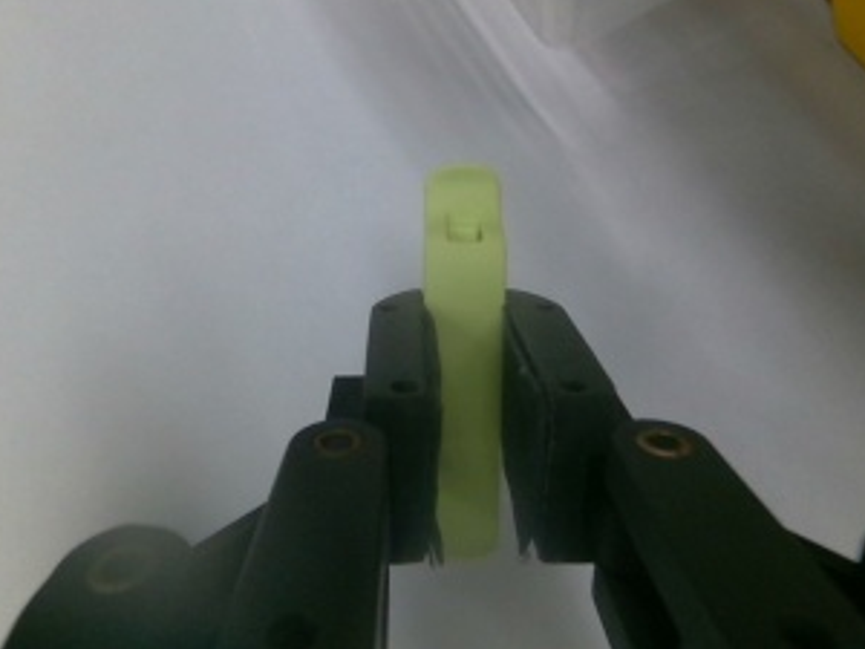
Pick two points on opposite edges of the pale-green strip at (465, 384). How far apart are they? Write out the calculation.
Physical size ≈ 5.6 cm
Edges: (465, 168), (465, 558)
Size in pixels = 558 − 168 = 390 px
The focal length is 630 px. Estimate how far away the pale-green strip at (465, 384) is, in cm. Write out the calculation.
Distance from the camera = focal length × physical size / size in pixels = 630 × 5.6 / 390 = 9.0 cm
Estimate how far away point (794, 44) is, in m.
0.159
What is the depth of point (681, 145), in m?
0.155
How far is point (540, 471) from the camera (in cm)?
7.4
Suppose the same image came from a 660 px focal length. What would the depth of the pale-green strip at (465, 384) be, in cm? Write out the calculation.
Distance from the camera = focal length × physical size / size in pixels = 660 × 5.6 / 390 = 9.5 cm
